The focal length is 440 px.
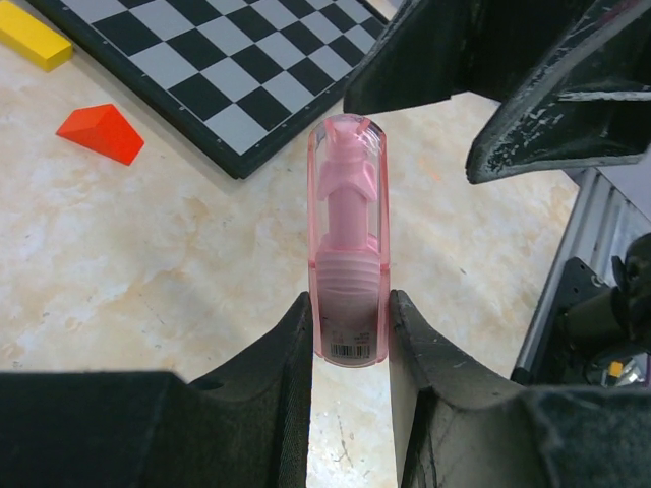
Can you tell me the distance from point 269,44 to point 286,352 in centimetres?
37.1

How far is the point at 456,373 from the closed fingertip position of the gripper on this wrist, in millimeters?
71

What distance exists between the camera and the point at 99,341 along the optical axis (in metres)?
0.25

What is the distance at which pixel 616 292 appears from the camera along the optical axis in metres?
0.37

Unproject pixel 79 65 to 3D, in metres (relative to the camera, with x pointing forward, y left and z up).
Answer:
(0.333, 0.180, 0.131)

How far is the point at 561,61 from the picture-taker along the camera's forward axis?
4.75 inches

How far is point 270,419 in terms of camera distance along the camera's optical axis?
6.4cm

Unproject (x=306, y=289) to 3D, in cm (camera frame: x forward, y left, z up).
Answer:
(32.5, 1.3, -3.3)

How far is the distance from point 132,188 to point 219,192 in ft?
0.19

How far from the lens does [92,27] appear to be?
0.33 m

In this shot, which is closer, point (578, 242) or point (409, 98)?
point (409, 98)

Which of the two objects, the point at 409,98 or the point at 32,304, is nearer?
the point at 409,98

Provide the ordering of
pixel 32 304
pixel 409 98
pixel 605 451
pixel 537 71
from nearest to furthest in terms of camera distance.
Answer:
pixel 605 451
pixel 537 71
pixel 409 98
pixel 32 304

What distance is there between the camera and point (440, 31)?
0.17 metres

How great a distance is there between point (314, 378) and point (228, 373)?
0.733 ft

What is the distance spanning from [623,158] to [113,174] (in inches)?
11.54

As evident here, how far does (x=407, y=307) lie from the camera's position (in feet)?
0.40

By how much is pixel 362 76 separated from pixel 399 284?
0.755 ft

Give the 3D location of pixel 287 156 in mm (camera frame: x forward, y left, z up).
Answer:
(377, 32, 75)

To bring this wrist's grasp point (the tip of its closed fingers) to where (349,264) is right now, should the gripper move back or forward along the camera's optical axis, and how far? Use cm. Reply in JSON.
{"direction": "back", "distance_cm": 2.8}

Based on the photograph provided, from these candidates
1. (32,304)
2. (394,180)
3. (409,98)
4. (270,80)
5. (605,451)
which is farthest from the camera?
(394,180)

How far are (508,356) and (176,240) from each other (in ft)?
0.95

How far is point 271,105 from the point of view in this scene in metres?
0.37

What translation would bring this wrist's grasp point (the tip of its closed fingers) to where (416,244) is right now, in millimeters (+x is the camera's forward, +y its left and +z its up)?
(244, -72, 19)

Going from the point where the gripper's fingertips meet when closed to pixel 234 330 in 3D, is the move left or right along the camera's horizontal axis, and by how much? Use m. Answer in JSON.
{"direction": "left", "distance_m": 0.069}

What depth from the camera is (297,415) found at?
0.09 m

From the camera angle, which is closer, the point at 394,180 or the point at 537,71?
the point at 537,71
